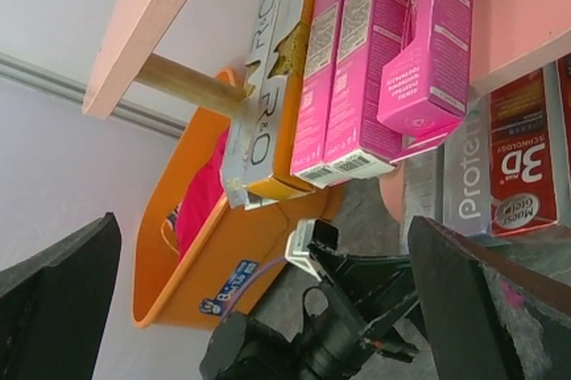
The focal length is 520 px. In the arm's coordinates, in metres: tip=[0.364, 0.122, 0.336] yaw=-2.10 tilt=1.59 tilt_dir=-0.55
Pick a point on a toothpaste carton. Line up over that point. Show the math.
Toothpaste carton: pixel (426, 78)
Going straight down, the gripper lands: right of the image
Offset right in the image ~ 0.007 m (as if seen from straight overhead; perspective puts the point's pixel left of the landing spot)
Offset up in the image ~ 0.120 m
Image right, in the arm's axes = (cos(yaw), sin(yaw)) = (cos(-2.10), sin(-2.10)) = (-0.505, -0.863)
Image up, in the arm's axes = (-sin(yaw), cos(yaw)) = (0.863, -0.505)
Move = offset right * image right + offset up * image up = 0.007 * (-0.505, -0.863) + 0.120 * (0.863, -0.505) = (0.100, -0.067) m
New position = tip + move = (0.364, 0.122) + (0.100, -0.067) = (0.464, 0.055) m
Distance to move = sqrt(0.100**2 + (-0.067)**2) = 0.120 m
Lined up before moving (within 0.02 m)? 0.120 >= 0.02, so no
